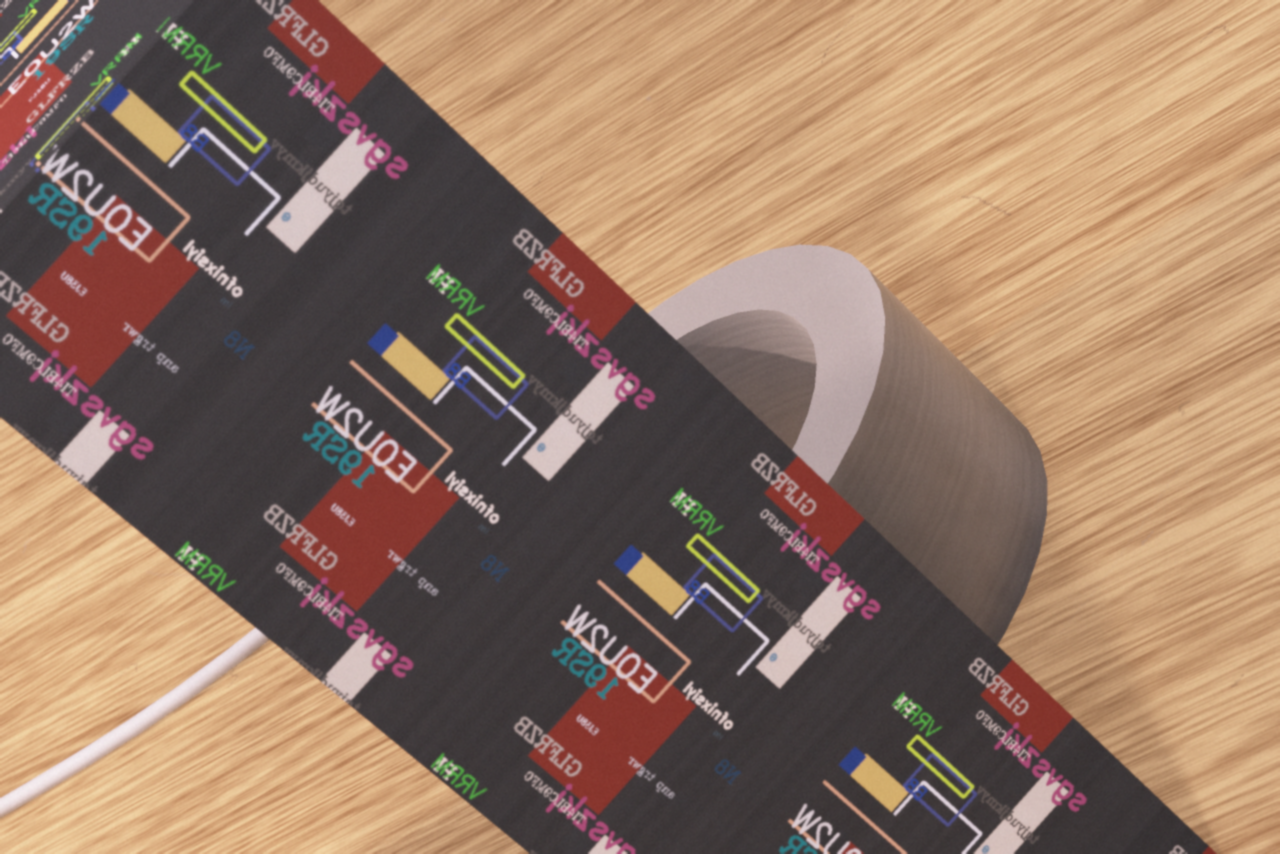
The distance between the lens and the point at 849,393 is 61 cm.
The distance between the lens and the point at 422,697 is 48 cm.
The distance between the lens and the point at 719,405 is 48 cm.
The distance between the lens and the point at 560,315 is 47 cm.
